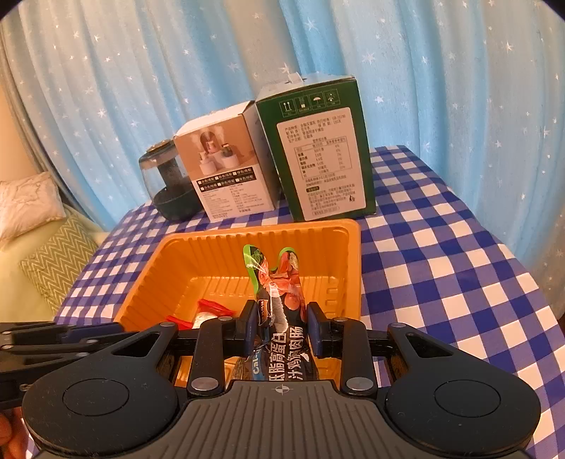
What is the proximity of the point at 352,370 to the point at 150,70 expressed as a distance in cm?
86.2

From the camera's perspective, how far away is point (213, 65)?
0.591 meters

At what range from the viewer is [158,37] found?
0.505m

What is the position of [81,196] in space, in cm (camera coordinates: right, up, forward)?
(-108.1, 25.5, 110.2)

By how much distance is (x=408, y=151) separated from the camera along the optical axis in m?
0.518

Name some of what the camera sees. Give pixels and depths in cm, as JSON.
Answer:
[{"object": "green-edged sausage packet", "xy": [278, 282], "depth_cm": 14.4}]

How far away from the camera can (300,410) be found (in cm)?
4.9

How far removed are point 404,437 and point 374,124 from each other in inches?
24.94

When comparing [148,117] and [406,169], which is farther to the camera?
[148,117]

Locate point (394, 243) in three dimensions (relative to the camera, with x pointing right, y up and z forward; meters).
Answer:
(0.148, 0.002, 0.325)

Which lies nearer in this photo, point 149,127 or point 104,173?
point 149,127

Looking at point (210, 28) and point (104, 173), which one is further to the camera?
point (104, 173)

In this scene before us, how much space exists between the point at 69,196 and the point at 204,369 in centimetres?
157.3

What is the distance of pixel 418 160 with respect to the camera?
478mm

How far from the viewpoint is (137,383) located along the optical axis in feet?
0.168

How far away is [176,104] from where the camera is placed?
0.656m

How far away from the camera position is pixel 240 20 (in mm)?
400

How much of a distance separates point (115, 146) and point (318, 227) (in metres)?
0.934
